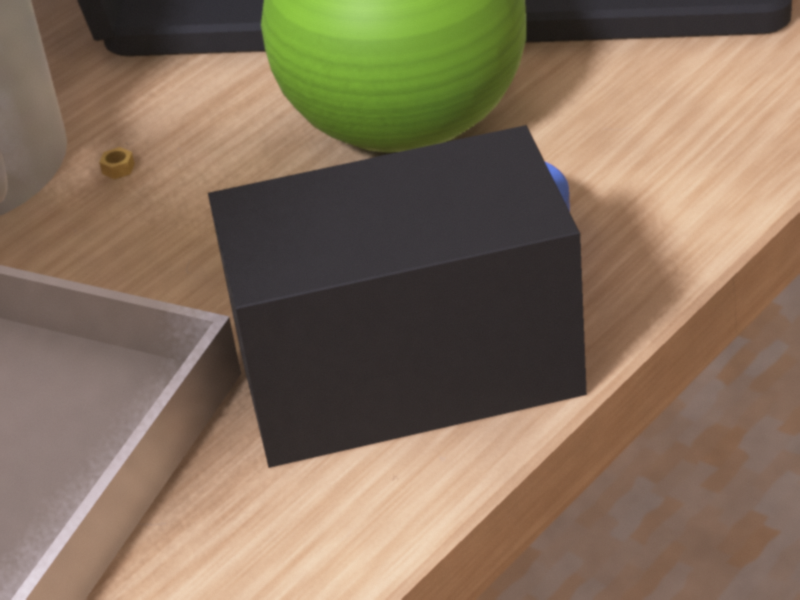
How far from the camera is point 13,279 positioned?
0.53 m

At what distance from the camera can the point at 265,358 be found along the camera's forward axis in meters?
0.46

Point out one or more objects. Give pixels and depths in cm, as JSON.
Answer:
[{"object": "block", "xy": [403, 293], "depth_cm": 45.8}]

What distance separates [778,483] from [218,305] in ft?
3.65

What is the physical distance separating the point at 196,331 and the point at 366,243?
68 mm

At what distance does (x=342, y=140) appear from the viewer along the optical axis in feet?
1.87

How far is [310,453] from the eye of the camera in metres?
0.49

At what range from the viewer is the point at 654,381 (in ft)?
1.69

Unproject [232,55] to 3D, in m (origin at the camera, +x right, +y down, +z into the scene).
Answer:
(-0.058, -0.085, 0.640)

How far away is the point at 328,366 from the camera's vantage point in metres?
0.47

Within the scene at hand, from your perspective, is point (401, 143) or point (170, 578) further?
point (401, 143)

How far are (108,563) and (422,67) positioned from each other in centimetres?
17.4

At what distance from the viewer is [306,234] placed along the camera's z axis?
46.8 centimetres

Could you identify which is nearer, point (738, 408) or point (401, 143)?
point (401, 143)

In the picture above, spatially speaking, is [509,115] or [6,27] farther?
[509,115]

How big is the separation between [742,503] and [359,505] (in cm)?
113.5

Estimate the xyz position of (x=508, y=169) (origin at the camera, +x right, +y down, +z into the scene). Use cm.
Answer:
(2.8, -3.4, 48.1)

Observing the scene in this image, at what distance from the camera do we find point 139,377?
514 millimetres
